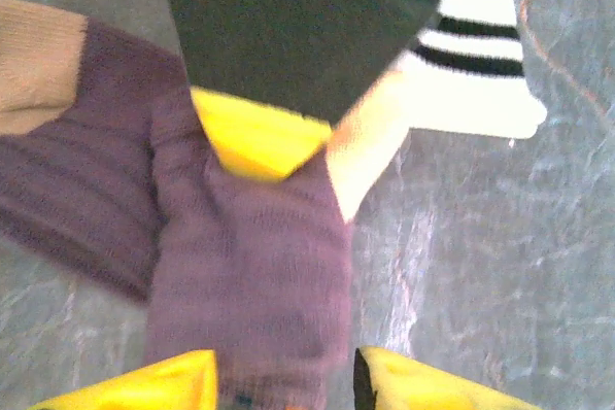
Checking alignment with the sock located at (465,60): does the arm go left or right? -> For the sock located at (465,60), it's right.
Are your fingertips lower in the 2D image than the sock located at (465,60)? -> Yes.
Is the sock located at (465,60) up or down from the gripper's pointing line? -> Shift up.
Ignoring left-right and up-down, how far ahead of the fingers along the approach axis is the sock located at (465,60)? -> 4.6 in more.
